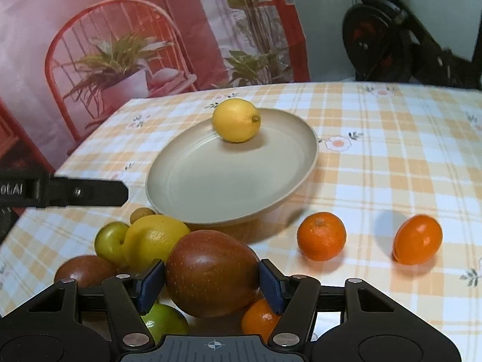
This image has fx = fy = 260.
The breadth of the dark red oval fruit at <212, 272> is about 4.7 centimeters.
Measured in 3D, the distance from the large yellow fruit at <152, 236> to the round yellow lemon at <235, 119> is 16.9 centimeters.
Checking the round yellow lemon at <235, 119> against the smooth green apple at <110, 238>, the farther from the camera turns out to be the round yellow lemon.
